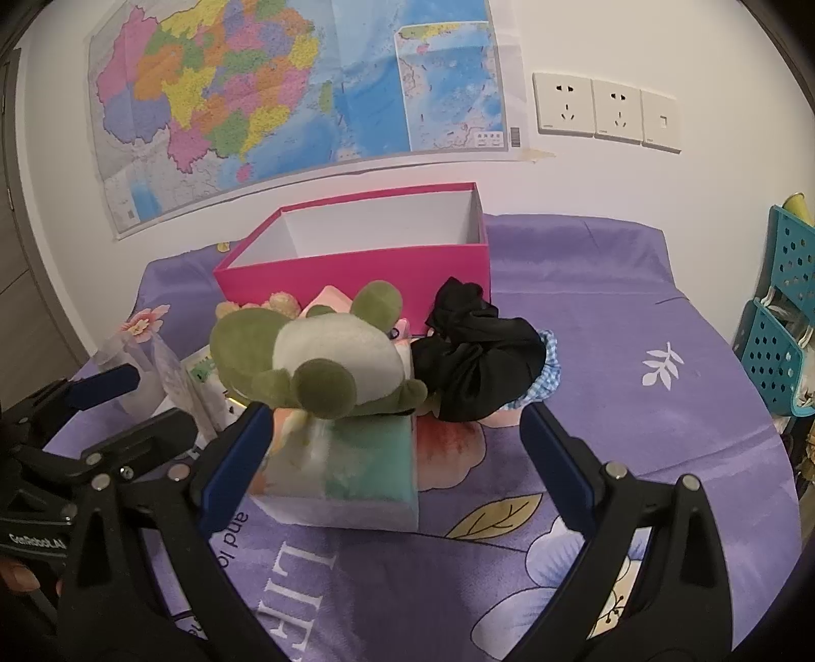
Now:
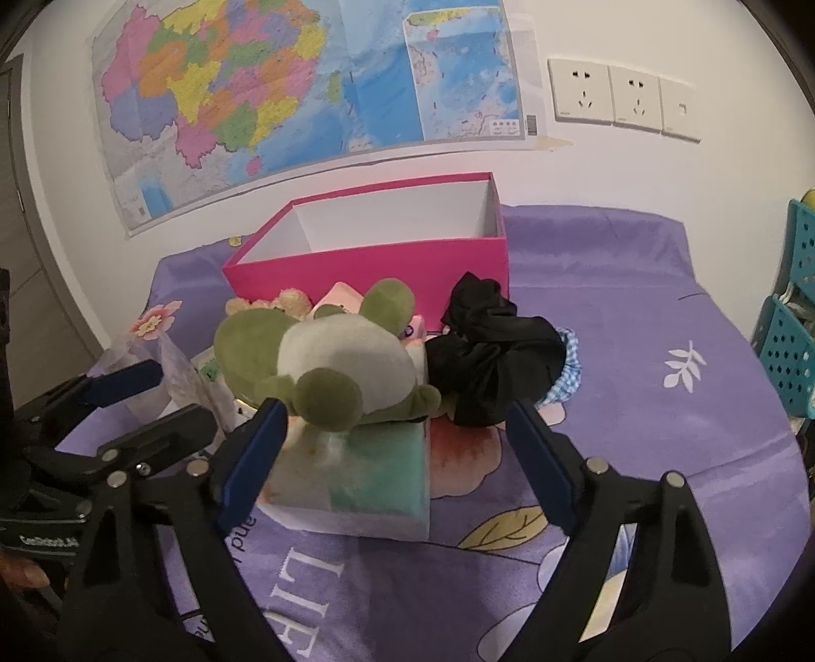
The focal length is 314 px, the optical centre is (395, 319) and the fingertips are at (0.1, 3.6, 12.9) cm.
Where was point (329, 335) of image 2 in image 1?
[323, 331]
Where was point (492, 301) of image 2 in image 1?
[474, 304]
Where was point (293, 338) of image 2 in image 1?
[289, 334]
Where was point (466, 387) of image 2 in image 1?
[450, 385]
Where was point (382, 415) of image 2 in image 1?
[373, 407]
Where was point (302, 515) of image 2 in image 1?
[295, 507]
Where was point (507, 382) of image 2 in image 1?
[488, 380]
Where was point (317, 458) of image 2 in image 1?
[310, 449]
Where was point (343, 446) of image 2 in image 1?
[336, 438]
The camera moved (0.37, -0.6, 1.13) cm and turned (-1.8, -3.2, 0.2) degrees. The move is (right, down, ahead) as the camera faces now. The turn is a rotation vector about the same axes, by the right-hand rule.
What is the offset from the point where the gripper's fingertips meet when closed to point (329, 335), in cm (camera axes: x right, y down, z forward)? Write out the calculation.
Same point in image 1: (323, 331)
Lens distortion: small
Without the rotation = (323, 331) rotated by (1.8, 3.2, -0.2) degrees = (341, 321)
Shift in y = 321 - 335 = -14 px
Pixels from centre = 321 - 319 = 2 px
Depth = (focal length · move down - pixels from centre · move ahead) / shift = (314 · (-0.6) - 2 · 1.13) / (-14) = (-188.4 - 2.26) / (-14) = -190.66 / (-14) = 13.6 cm
Right of the camera = (x - centre x) · depth / focal length = (329 - 395) · 13.6 / 314 = -2.9 cm
Down from the camera = (y - centre y) · depth / focal length = (335 - 319) · 13.6 / 314 = 0.7 cm
From the fingertips = (right, down, depth) - fingertips = (-2.9, 0.7, 13.6) - (0.1, 3.6, 12.9) = (-3.0, -2.9, 0.7) cm
Is that point where the fingertips would close? no
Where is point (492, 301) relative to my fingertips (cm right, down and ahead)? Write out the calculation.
Same point in image 1: (474, 304)
Lens distortion: small
Without the rotation = (474, 304) rotated by (1.8, 3.2, -0.2) degrees = (493, 293)
Shift in y = 293 - 301 = -8 px, too small to triangulate
Depth by eye ≈ 20.6 cm
Right of the camera ≈ 6.6 cm
Down from the camera ≈ -1.2 cm
From the fingertips = (right, down, depth) - fingertips = (6.6, -1.2, 20.6) - (0.1, 3.6, 12.9) = (6.5, -4.8, 7.7) cm
Is that point where the fingertips would close? no
